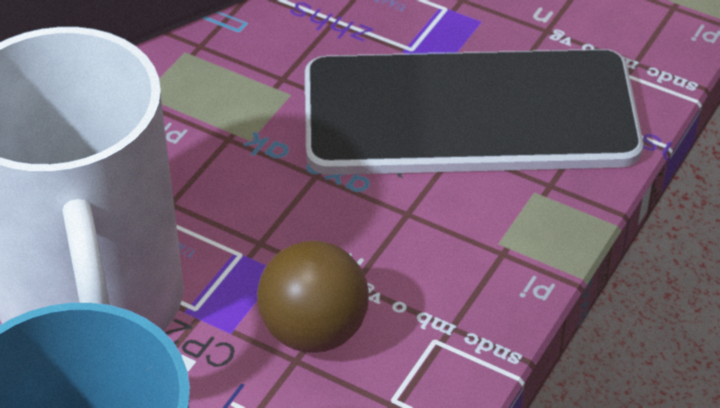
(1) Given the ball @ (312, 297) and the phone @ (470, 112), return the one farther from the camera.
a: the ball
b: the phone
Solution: b: the phone
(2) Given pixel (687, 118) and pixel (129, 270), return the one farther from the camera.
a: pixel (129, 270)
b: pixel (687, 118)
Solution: b: pixel (687, 118)
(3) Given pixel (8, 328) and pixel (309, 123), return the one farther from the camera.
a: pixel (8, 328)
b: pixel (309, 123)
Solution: b: pixel (309, 123)
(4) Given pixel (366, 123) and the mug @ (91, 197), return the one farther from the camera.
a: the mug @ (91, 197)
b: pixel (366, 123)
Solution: b: pixel (366, 123)
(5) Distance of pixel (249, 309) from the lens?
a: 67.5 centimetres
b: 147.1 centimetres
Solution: a: 67.5 centimetres
